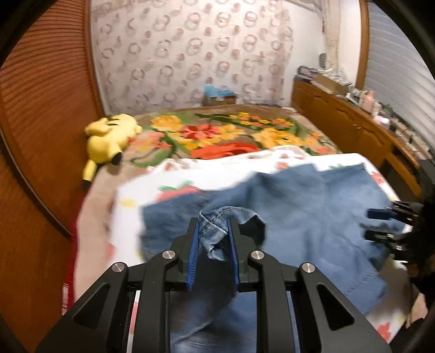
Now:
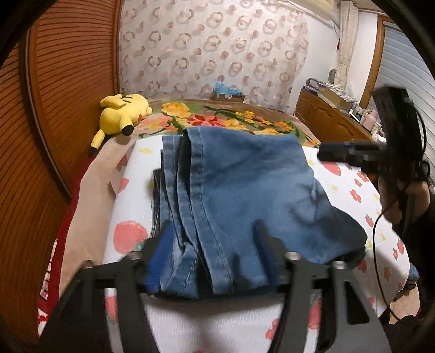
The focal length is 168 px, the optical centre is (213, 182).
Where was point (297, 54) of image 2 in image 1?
[283, 43]
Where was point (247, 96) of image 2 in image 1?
[239, 95]
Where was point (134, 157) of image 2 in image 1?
[117, 212]
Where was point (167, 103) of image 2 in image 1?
[156, 118]
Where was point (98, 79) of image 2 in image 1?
[79, 107]
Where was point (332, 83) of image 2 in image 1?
[324, 68]
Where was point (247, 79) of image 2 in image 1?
[236, 77]
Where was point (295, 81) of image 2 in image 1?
[286, 71]
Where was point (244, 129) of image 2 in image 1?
[242, 134]
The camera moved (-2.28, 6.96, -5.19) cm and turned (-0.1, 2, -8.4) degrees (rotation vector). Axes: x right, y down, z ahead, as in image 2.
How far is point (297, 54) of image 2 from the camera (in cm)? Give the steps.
Same point in image 1: (283, 43)
Lens distortion: too large to triangulate
Depth ≈ 138.2 cm
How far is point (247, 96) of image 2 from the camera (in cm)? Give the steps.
Same point in image 1: (239, 95)
Lens distortion: too large to triangulate
Depth ≈ 181.7 cm
